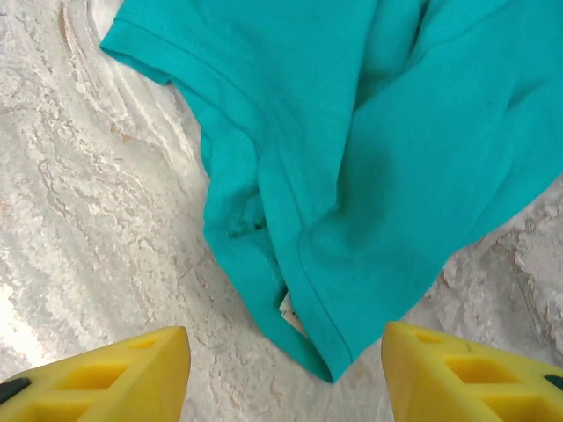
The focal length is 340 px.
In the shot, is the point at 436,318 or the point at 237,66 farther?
the point at 436,318

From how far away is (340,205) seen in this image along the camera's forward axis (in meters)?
0.17

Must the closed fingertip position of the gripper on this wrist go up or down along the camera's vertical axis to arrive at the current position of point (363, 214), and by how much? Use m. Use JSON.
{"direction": "up", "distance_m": 0.034}

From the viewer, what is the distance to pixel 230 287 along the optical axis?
17.7 centimetres

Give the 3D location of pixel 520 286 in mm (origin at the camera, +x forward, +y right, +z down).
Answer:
(233, 162, 51)

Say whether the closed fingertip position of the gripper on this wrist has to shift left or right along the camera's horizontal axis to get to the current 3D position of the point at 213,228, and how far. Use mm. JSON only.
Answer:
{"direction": "left", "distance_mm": 34}

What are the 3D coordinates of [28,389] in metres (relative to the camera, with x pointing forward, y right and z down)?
(0.062, -0.046, 0.033)

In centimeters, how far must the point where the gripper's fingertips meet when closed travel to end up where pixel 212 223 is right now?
8.3

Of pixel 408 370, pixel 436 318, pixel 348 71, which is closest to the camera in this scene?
pixel 408 370

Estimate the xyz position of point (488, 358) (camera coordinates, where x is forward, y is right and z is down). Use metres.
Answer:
(0.071, 0.043, 0.031)

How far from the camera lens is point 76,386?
6.9 cm

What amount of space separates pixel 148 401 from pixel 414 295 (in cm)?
15.2

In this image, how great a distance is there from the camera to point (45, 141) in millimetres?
160

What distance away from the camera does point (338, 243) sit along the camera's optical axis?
17.3cm

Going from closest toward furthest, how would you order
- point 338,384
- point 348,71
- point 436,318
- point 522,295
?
point 348,71, point 338,384, point 436,318, point 522,295

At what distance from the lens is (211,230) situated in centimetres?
16.3

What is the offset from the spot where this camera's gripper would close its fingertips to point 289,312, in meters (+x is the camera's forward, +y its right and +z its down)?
(0.090, 0.003, 0.019)

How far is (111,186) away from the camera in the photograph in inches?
6.55

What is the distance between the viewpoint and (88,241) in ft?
0.53

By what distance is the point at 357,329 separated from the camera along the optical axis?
0.18m

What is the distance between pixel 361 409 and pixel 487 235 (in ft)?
0.46

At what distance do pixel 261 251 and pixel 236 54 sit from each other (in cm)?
9.6

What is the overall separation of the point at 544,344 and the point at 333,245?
180 mm

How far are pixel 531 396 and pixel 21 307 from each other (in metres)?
0.18

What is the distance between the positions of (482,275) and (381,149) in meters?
0.12

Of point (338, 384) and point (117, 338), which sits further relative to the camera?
point (338, 384)
